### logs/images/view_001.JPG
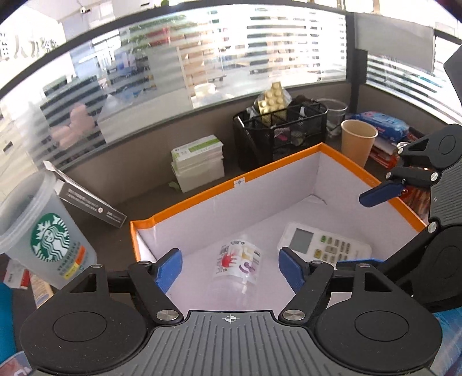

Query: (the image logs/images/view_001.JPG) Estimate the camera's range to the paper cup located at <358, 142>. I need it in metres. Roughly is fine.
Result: 0.33 meters
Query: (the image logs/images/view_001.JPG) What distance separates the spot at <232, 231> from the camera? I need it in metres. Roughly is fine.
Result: 0.32 meters
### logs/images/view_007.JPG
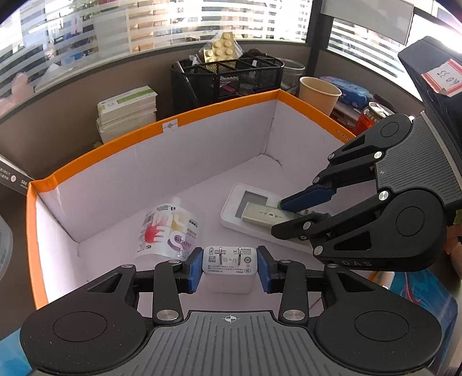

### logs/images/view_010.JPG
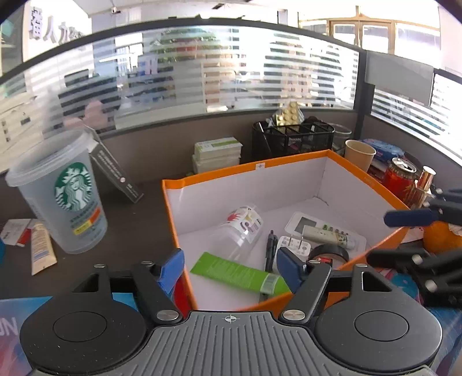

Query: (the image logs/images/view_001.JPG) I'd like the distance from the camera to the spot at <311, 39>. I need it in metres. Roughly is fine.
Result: 0.38 meters
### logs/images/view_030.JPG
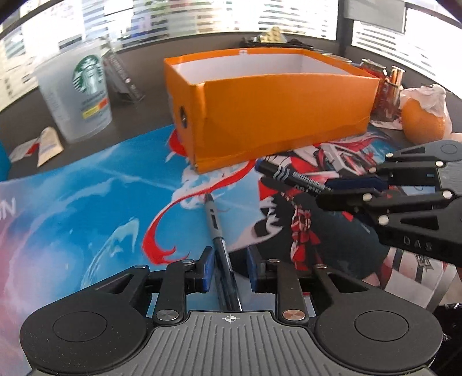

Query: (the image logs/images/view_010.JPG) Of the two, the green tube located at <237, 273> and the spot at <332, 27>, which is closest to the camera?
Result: the green tube located at <237, 273>
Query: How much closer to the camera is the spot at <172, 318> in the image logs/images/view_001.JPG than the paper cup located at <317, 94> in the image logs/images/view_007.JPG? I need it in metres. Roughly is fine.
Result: 0.23 meters
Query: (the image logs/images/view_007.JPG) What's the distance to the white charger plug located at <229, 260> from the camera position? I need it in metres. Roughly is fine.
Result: 0.14 meters
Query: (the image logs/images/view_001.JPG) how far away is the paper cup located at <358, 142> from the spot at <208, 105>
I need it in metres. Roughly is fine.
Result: 0.29 meters
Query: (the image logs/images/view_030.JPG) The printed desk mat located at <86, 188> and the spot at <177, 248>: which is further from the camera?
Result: the printed desk mat located at <86, 188>
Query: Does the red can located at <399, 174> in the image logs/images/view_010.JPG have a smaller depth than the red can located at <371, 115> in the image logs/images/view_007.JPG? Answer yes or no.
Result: no
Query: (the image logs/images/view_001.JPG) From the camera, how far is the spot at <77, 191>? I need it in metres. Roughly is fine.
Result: 0.28 meters
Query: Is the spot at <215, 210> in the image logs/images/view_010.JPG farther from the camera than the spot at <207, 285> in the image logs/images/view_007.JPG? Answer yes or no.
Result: yes
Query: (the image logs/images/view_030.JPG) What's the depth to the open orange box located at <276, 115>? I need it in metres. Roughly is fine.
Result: 0.21 meters
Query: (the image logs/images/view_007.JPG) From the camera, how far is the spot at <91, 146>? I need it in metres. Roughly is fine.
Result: 0.31 meters
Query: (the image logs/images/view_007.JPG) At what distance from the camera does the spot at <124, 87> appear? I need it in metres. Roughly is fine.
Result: 0.29 meters
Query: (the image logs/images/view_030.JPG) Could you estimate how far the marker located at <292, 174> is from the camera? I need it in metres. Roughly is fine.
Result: 0.19 meters
